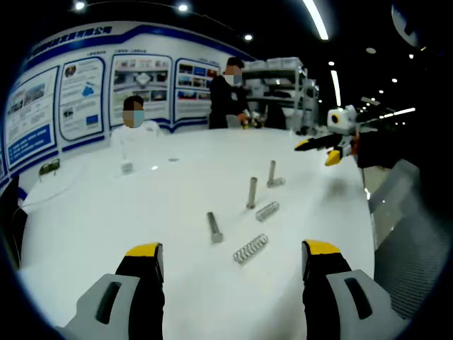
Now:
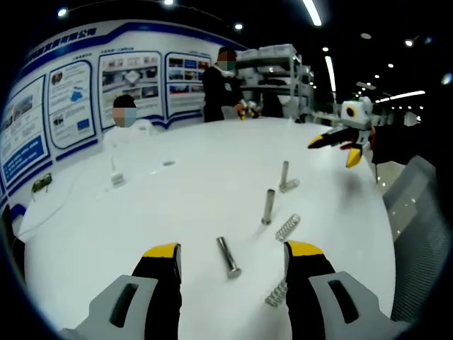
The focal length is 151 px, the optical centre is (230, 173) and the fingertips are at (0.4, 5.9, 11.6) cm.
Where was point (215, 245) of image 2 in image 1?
[205, 218]
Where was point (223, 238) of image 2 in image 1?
[212, 213]
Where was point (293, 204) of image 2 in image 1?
[276, 196]
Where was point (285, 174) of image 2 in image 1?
[272, 172]
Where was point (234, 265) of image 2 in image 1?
[218, 231]
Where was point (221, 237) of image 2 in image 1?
[211, 212]
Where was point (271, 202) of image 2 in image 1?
[254, 188]
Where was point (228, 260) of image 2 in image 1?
[214, 227]
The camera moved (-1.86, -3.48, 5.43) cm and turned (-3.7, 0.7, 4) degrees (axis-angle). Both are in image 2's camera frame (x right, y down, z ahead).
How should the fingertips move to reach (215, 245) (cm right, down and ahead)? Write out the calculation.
Same point in image 1: (205, 218)
Lens distortion: too large to triangulate
Depth ≈ 18.5 cm
Right of the camera ≈ -2.0 cm
Down from the camera ≈ 9.6 cm
Offset = (right, down, depth) - fingertips = (-2.0, 9.6, 18.5) - (0.4, 5.9, 11.6) = (-2.4, 3.7, 6.9) cm
Would the fingertips close on that exact spot? no
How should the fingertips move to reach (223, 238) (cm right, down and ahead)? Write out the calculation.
Same point in image 1: (212, 213)
Lens distortion: too large to triangulate
Depth ≈ 18.4 cm
Right of the camera ≈ -0.9 cm
Down from the camera ≈ 8.5 cm
Offset = (right, down, depth) - fingertips = (-0.9, 8.5, 18.4) - (0.4, 5.9, 11.6) = (-1.3, 2.6, 6.8) cm
Would the fingertips close on that exact spot? no
